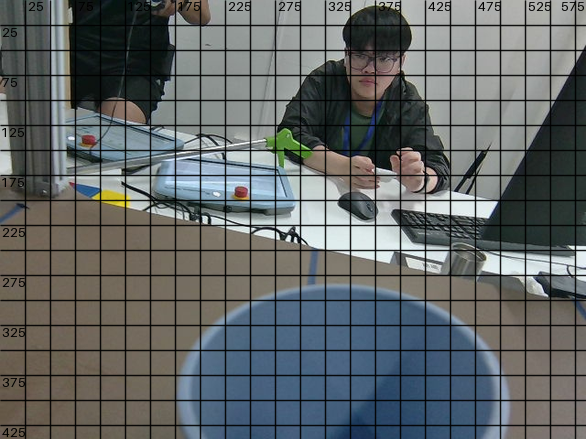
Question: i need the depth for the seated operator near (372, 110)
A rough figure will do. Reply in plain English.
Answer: 4 ft.

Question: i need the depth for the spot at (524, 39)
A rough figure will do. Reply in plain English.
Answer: About 7 ft from the camera.

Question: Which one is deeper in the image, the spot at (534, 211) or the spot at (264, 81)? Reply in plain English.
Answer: The spot at (264, 81) is farther.

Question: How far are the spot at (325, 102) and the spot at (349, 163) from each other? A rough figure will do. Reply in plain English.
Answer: Roughly 1 ft in a straight line.

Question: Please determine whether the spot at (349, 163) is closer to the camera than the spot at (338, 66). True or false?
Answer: True.

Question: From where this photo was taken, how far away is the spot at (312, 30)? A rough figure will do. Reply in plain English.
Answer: 7 ft from the camera.

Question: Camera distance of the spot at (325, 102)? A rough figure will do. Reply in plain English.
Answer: Close to 4 ft.

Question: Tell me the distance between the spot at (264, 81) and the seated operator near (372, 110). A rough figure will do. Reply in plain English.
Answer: Around 4 ft, point to point.

